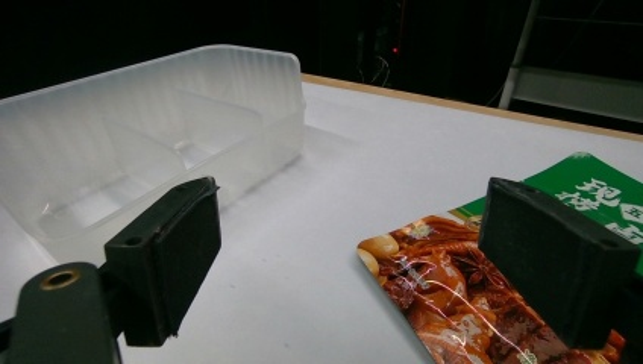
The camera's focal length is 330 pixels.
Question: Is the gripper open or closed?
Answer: The gripper is open.

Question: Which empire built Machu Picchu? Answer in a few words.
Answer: The Inca Empire

Question: Tell me the distance from the camera to the packet at pixel <457, 296>.
Answer: 17.9 cm

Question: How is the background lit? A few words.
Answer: Very dark, almost black

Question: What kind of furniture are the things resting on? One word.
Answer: Table

Question: How long would a straight line from the packet at pixel <457, 296> to point <59, 196> be?
Answer: 31.5 cm

Question: point <533, 200> further from lens than point <399, 322>
Answer: no

